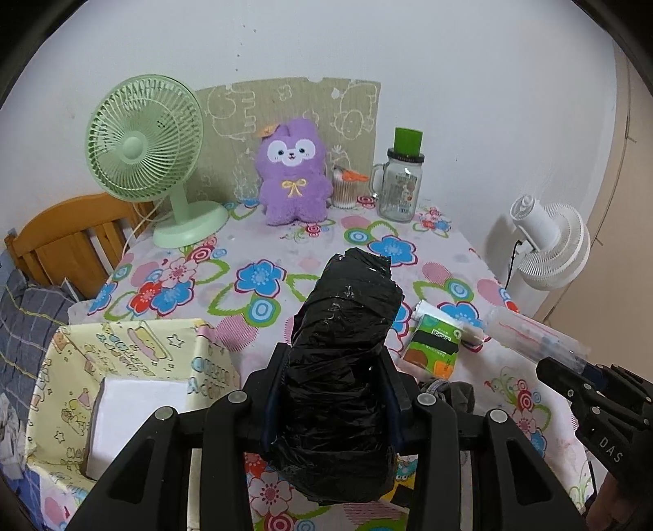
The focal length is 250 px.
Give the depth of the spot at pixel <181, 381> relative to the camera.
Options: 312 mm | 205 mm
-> 205 mm
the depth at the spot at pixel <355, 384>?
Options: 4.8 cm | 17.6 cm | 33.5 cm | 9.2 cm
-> 9.2 cm
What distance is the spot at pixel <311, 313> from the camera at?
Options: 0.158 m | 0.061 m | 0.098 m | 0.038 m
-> 0.098 m
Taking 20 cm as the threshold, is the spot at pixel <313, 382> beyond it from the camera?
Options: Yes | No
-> No
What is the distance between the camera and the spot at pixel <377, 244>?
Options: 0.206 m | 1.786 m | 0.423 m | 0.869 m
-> 0.423 m
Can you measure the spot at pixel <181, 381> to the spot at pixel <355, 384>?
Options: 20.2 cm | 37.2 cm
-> 20.2 cm
